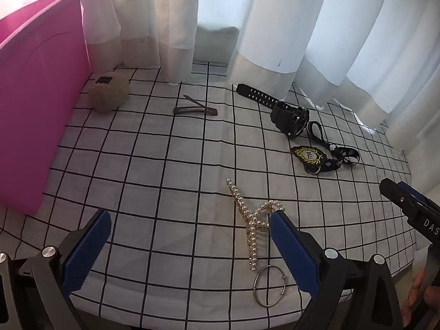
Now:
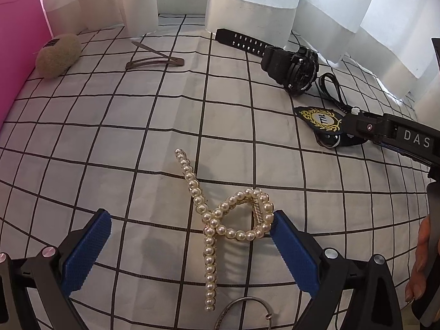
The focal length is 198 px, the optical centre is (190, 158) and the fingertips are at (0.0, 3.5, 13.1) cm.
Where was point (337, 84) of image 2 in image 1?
[321, 126]
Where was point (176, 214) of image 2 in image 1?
[228, 217]
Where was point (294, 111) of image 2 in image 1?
[291, 150]
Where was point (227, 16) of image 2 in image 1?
[248, 76]
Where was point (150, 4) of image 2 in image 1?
[189, 58]
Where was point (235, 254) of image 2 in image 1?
[261, 239]
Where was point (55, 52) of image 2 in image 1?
[111, 90]
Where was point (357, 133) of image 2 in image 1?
[333, 162]
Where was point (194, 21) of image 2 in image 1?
[217, 71]
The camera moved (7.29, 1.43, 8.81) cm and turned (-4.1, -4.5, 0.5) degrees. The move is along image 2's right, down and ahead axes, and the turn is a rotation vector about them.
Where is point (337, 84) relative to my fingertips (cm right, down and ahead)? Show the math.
Same point in image 1: (321, 126)
Lens distortion: too large to triangulate
Depth by eye ≈ 17.2 cm
Right of the camera ≈ 17.3 cm
Down from the camera ≈ -8.6 cm
Offset = (right, down, depth) - fingertips = (17.3, -8.6, 17.2) - (0.0, 3.5, 13.1) = (17.3, -12.1, 4.1) cm
If I closed now, would that point be between the fingertips? no
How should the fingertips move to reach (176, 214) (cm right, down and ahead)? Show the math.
Same point in image 1: (228, 217)
Lens distortion: small
Without the rotation = (228, 217) rotated by (4.1, 4.5, -0.5) degrees = (244, 202)
Parallax in x = 244 - 176 = 68 px
Pixels from centre = 244 - 190 = 54 px
Depth = (focal length * move right - pixels from centre * move ahead) / parallax = (198 * 7.29 - 54 * 8.81) / 68 = (1443.42 - 475.74) / 68 = 967.68 / 68 = 14.2 cm
Right of the camera = (x - centre x) * depth / focal length = (176 - 190) * 14.2 / 198 = -1.0 cm
Down from the camera = (y - centre y) * depth / focal length = (214 - 158) * 14.2 / 198 = 4.0 cm
Offset = (right, down, depth) - fingertips = (-1.0, 4.0, 14.2) - (0.0, 3.5, 13.1) = (-1.0, 0.5, 1.1) cm
If I closed now, would that point be between the fingertips? maybe
